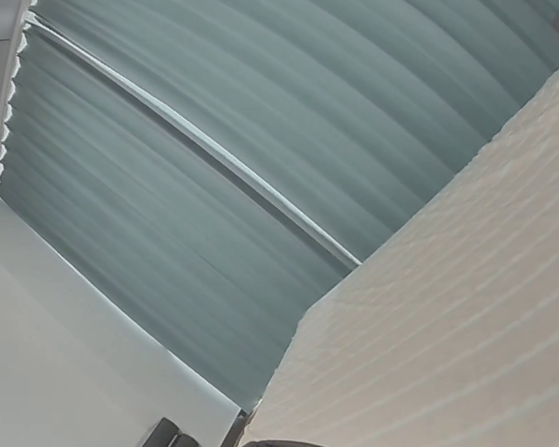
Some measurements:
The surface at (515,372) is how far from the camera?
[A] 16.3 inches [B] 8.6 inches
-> [A] 16.3 inches
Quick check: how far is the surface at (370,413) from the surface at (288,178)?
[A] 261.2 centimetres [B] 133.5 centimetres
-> [B] 133.5 centimetres
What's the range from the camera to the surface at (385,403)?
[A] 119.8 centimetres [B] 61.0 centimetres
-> [B] 61.0 centimetres
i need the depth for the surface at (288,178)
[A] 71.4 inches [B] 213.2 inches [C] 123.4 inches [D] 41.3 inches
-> [A] 71.4 inches
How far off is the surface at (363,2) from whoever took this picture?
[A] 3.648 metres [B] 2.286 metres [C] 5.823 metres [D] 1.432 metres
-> [D] 1.432 metres
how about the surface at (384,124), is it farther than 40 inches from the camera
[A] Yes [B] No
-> [A] Yes
